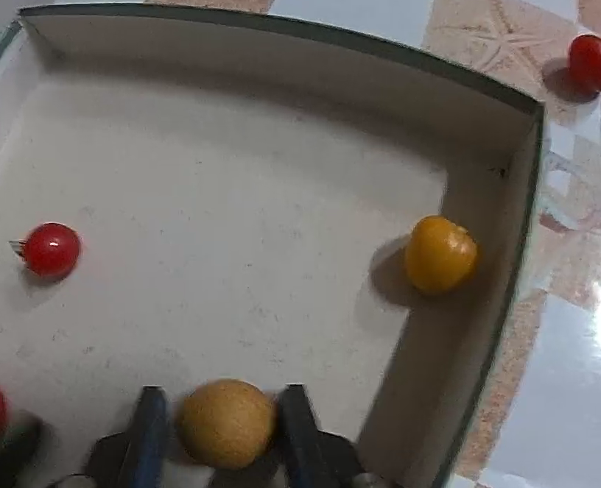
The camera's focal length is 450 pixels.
Which is at a greater distance from the camera, the tan round fruit near (225,422) or the surface at (92,392)? Answer in a sentence. Comparing the surface at (92,392) and the tan round fruit near (225,422), the more distant object is the surface at (92,392).
I'm checking: the shallow white box near (518,196) further than 20 cm from the camera? Write 1 for yes and 0 for no. 0
The surface at (321,37) — depth (centimetres)? Tell me briefly. The surface at (321,37) sits 13.0 cm from the camera.
Work out how far the surface at (92,392) is from the shallow white box near (518,196). (Unit: centimetres) Answer in a sentence. The vector from the surface at (92,392) to the shallow white box near (518,196) has a length of 14.6 cm.
What's the z-distance of the surface at (288,196) from the camera (centimetres)? Answer in a sentence. From the lens, the surface at (288,196) is about 14.6 cm away.
How far is the surface at (348,333) from where the picture was taken (centimetres)? Answer in a sentence. The surface at (348,333) lies at roughly 13.1 cm from the camera.
which is nearer, the surface at (211,431) or the surface at (144,32)
Answer in a sentence. Between the surface at (211,431) and the surface at (144,32), the one that comes first in depth is the surface at (211,431).
Estimate the distance that separates the surface at (211,431) and the surface at (348,333). (Unit: centimetres) Answer in a sentence. The surface at (211,431) and the surface at (348,333) are 5.0 cm apart.
